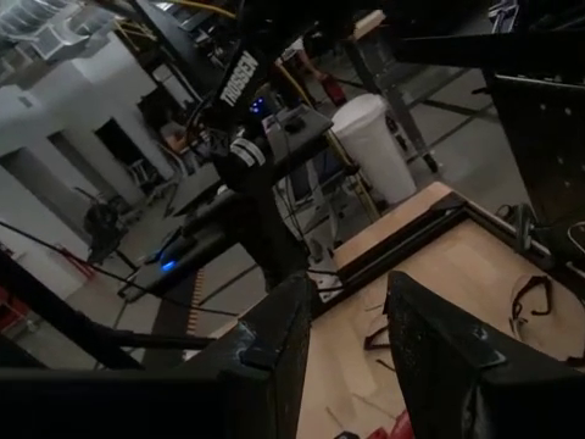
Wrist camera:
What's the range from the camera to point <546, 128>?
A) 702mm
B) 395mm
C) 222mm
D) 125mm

B) 395mm

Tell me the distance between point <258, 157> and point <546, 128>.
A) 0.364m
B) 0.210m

A) 0.364m

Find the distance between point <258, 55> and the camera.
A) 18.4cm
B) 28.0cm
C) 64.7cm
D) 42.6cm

D) 42.6cm

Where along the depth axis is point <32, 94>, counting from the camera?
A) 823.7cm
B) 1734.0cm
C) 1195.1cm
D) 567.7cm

D) 567.7cm

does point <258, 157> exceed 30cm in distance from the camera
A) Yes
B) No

A) Yes

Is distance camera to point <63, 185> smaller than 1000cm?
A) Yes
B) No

A) Yes

